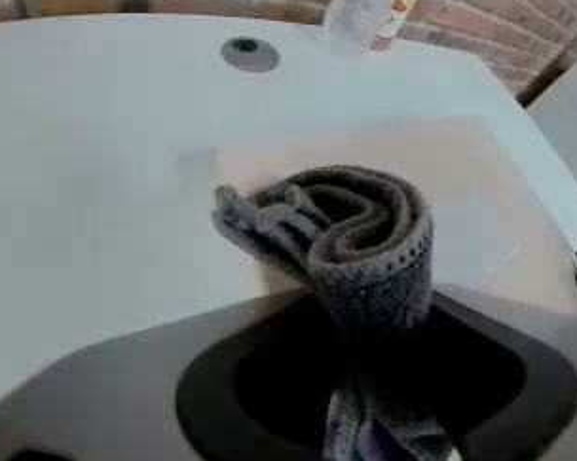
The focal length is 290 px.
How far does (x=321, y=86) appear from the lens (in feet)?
0.871

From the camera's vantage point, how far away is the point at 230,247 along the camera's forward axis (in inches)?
7.66

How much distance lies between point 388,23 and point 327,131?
18.5cm

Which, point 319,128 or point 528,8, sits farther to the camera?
point 528,8

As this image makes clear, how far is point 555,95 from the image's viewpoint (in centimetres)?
60.6

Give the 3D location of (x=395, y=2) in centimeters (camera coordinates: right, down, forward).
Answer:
(11.2, -26.1, 24.5)

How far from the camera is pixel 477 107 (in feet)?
1.087

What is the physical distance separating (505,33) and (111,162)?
74.5 cm

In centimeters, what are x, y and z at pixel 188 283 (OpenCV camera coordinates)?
(-6.0, 3.3, 18.2)

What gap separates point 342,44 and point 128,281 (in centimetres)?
30.0

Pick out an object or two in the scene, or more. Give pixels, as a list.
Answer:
- cloth [352,236]

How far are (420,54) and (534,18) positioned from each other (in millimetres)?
411

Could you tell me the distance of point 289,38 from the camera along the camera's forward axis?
0.924 ft

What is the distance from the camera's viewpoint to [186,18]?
0.847ft

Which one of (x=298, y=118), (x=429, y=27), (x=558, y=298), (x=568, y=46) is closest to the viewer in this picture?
(x=558, y=298)

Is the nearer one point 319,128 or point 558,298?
point 558,298

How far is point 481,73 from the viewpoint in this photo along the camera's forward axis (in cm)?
38.3

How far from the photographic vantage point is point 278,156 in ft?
0.729
